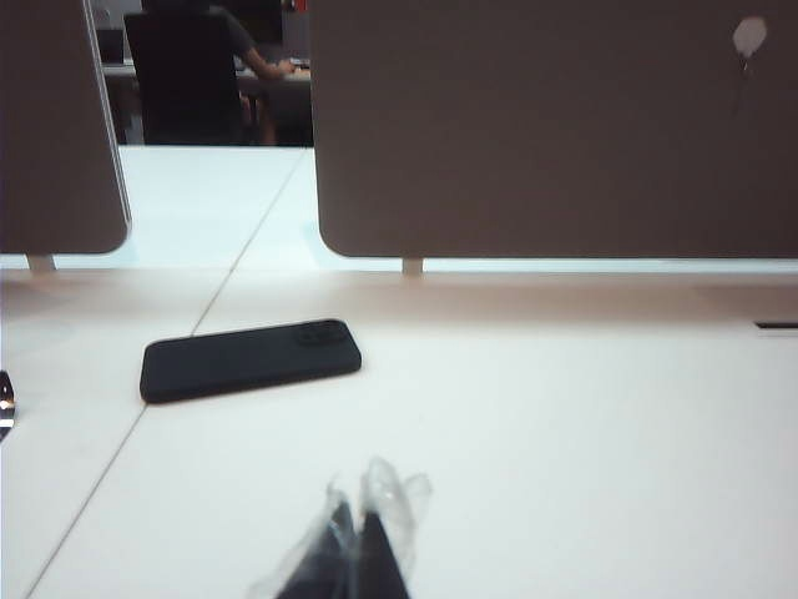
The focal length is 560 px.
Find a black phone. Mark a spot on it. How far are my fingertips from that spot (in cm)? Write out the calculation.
Where the fingertips would meet: pixel (354, 528), depth ≈ 9.5 cm
Black phone: pixel (206, 365), depth ≈ 43.1 cm
Ahead = object depth − fingertip depth = 43.1 − 9.5 = 33.6 cm
Right of the fingertips ≈ -14.5 cm
Down from the fingertips ≈ 1.1 cm
Distance = √(ahead² + right² + down²) = √(33.6² + (-14.5)² + 1.1²) = 36.6 cm
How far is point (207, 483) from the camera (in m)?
0.335
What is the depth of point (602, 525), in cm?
31.1
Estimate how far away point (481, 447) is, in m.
0.368
